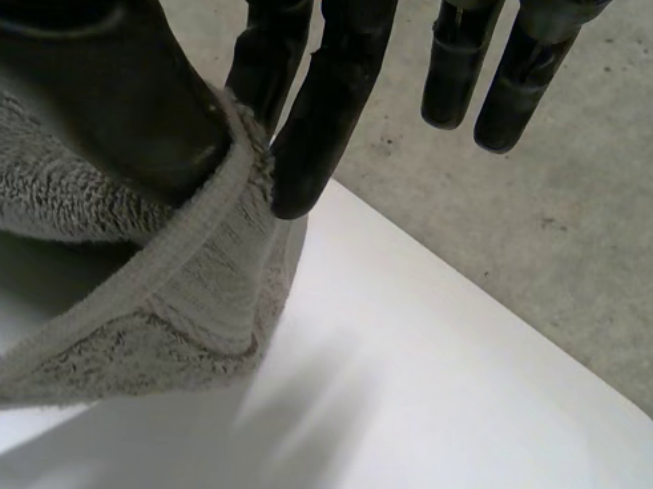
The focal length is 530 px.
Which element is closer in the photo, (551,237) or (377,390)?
(377,390)

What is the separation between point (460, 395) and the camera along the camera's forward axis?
36.7 cm

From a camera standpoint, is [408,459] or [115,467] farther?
[408,459]

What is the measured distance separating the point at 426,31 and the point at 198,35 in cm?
30.5

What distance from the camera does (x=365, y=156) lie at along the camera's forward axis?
0.660m

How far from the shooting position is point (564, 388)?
509mm

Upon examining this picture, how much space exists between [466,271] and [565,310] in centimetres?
11.8

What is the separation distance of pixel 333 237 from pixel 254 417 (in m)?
0.274

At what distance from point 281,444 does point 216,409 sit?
0.108 feet

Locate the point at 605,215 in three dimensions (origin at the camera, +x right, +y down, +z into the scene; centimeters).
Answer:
(30.0, -3.0, 58.3)

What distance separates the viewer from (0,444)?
158 mm

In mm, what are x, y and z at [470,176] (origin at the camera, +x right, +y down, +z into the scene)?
(165, -79, 622)

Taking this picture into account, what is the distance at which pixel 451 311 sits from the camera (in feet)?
1.647

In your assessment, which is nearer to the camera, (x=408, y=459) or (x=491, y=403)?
(x=408, y=459)

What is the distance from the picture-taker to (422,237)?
655 millimetres

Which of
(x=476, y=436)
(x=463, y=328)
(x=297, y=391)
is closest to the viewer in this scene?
(x=297, y=391)

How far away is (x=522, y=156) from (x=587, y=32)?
135 millimetres

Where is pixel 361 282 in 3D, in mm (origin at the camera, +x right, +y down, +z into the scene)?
(28, 31, 434)

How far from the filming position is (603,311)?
1.971 feet

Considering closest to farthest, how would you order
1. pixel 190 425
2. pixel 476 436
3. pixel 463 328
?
pixel 190 425 → pixel 476 436 → pixel 463 328

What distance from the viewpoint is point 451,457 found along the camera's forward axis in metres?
0.296

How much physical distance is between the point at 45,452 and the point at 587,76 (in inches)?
23.27

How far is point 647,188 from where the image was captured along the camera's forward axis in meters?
0.565
